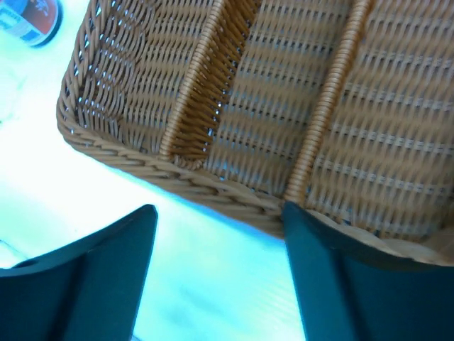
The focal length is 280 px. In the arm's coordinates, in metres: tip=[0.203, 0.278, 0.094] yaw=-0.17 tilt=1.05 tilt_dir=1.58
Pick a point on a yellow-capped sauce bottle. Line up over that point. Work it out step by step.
Yellow-capped sauce bottle: at (32, 20)
Going straight down, the gripper lands at: (228, 209)
Offset right in the image ≈ -0.210 m
Offset up in the image ≈ 0.191 m
Image right, in the arm's axes = (cos(yaw), sin(yaw)) = (cos(-0.17), sin(-0.17)) = (0.986, -0.169)
Image up, in the arm's axes = (-sin(yaw), cos(yaw)) = (0.169, 0.986)
Move = offset right × image right + offset up × image up = -0.210 × (0.986, -0.169) + 0.191 × (0.169, 0.986) = (-0.175, 0.224) m
Target = tip + move = (0.203, 0.278) + (-0.175, 0.224) = (0.028, 0.502) m
Distance to move = √((-0.175)² + 0.224²) = 0.284 m
Lined up before moving (within 0.02 m)? 0.284 ≥ 0.02, so no
